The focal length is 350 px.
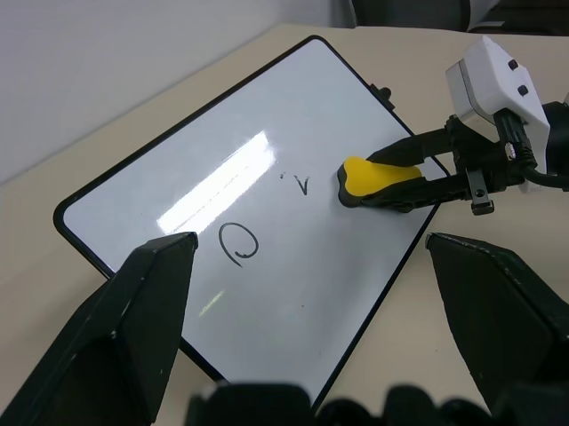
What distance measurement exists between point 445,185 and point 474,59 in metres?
0.084

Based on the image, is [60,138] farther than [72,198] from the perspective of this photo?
Yes

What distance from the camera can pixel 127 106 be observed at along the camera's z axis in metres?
0.580

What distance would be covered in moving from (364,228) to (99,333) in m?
0.243

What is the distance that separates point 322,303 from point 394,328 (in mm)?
60

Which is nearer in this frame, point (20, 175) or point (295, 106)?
point (295, 106)

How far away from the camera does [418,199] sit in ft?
0.826

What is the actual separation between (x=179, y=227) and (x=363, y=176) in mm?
145

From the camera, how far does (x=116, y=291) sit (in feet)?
0.214

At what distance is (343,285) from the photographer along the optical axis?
10.14 inches

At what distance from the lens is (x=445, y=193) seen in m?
0.243

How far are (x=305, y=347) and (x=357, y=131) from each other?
0.192 meters

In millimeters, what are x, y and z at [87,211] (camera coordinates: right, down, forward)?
(-117, -3, 207)

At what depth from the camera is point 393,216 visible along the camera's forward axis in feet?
0.975

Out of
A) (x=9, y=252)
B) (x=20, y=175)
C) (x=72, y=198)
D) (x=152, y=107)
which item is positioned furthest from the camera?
(x=152, y=107)

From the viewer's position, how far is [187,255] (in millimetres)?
97

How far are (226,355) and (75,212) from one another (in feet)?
0.408

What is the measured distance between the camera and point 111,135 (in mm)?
539

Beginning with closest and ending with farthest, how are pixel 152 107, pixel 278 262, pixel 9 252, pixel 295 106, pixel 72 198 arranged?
pixel 72 198 → pixel 278 262 → pixel 295 106 → pixel 9 252 → pixel 152 107

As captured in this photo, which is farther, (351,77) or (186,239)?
(351,77)

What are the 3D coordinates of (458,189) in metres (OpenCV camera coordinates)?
(0.120, -0.019, 0.239)

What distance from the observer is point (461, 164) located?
0.769ft

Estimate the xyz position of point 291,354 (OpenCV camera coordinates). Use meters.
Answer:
(0.005, 0.091, 0.227)
